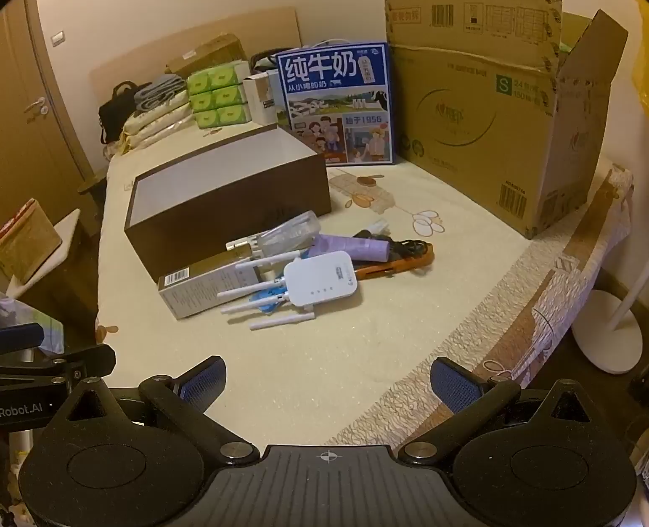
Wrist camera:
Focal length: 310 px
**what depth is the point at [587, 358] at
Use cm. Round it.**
It's 78 cm away.

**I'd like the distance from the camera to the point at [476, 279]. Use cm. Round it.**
Maybe 41 cm.

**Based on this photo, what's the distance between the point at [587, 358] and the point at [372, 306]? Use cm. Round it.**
I'd say 99 cm.

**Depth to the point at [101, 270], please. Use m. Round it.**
Approximately 0.56 m.

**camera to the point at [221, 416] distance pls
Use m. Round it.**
Maybe 0.31 m.

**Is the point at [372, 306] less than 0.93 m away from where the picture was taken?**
Yes.

